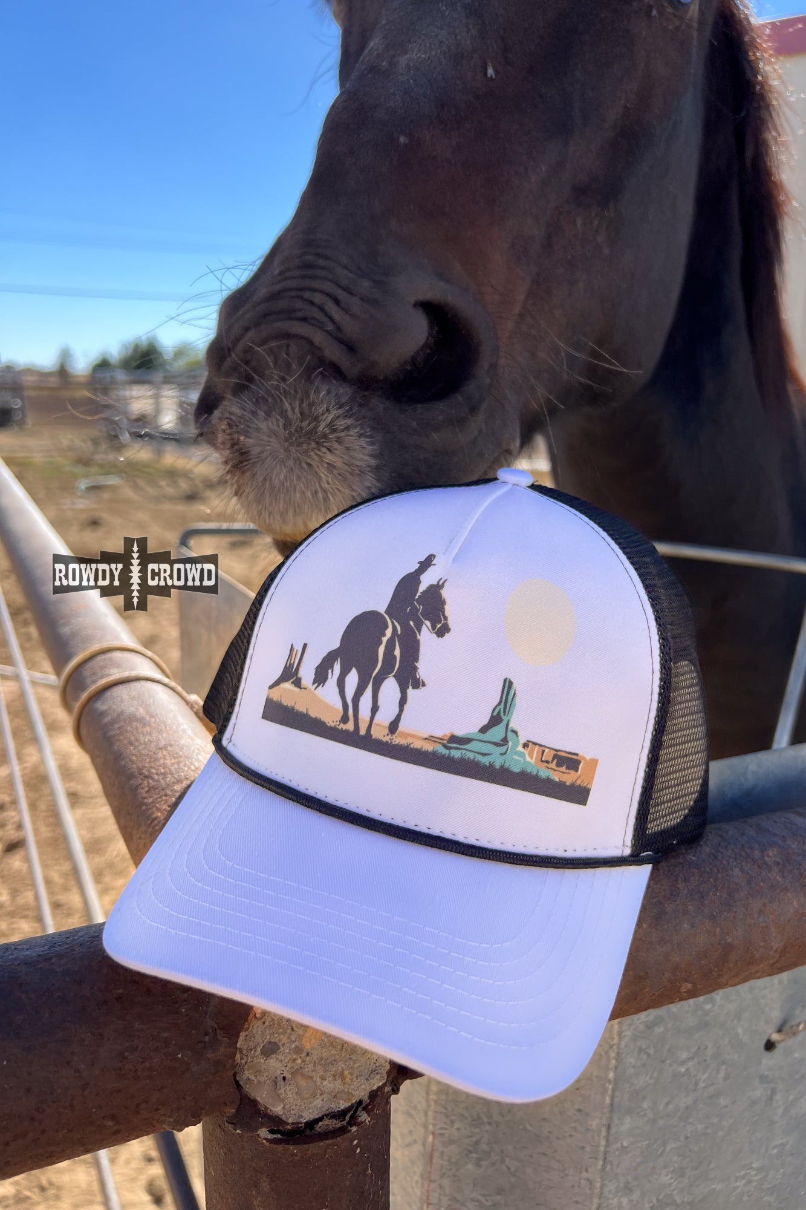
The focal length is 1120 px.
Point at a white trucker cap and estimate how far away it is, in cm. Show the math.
Pixel: (438, 784)
Edge pixels: (303, 1021), (593, 508)
Size in pixels = √((593 − 303)² + (1021 − 508)²) = 589 px
Actual size ≈ 21.7 cm
Depth = focal length × actual size / size in pixels = 1120 × 21.7 / 589 = 41.3 cm
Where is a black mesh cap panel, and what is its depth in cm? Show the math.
Pixel: (676, 698)
Edge pixels: (637, 531), (687, 840)
Size in pixels = √((687 − 637)² + (840 − 531)²) = 313 px
Actual size ≈ 11.7 cm
Depth = focal length × actual size / size in pixels = 1120 × 11.7 / 313 = 41.9 cm
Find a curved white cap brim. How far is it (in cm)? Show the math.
Pixel: (380, 939)
Edge pixels: (133, 876), (612, 997)
Size in pixels = √((612 − 133)² + (997 − 876)²) = 494 px
Actual size ≈ 16.7 cm
Depth = focal length × actual size / size in pixels = 1120 × 16.7 / 494 = 37.9 cm
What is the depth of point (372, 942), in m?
0.377
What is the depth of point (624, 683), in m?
0.414
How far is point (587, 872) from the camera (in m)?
0.400
